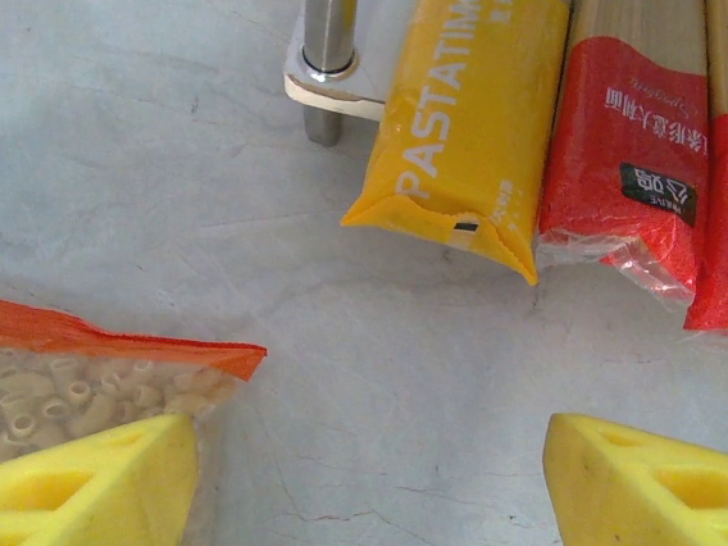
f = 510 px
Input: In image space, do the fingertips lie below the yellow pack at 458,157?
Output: yes
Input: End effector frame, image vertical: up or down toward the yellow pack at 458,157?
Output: up
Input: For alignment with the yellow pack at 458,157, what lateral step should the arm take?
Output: right by 36 millimetres
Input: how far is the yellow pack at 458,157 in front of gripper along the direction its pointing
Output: 132 millimetres
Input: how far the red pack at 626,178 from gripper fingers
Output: 170 millimetres
